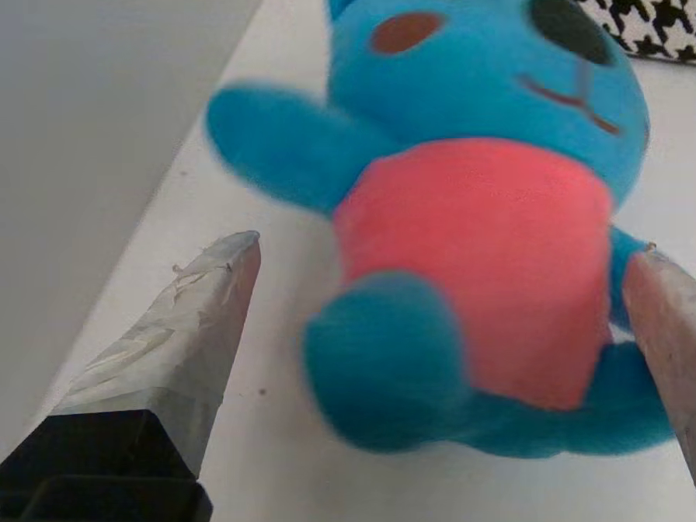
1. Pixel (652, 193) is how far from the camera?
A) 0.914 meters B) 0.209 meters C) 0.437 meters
B) 0.209 meters
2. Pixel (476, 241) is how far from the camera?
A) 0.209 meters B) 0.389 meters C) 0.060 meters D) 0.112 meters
D) 0.112 meters
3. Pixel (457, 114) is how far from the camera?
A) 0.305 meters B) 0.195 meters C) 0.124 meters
C) 0.124 meters
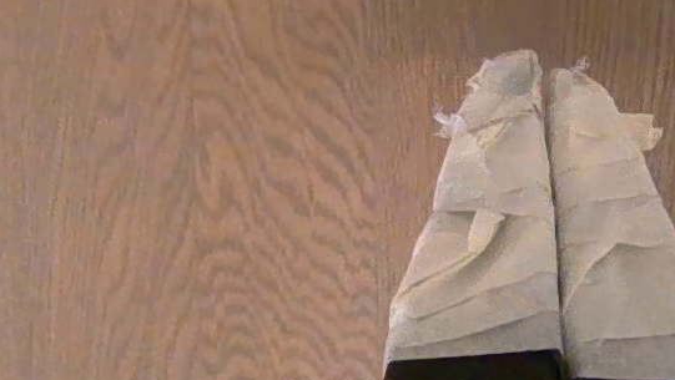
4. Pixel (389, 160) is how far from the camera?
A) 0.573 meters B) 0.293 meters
A) 0.573 meters
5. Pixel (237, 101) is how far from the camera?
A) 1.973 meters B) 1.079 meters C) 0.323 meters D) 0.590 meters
D) 0.590 meters
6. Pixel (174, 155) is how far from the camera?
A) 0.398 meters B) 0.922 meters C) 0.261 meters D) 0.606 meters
D) 0.606 meters
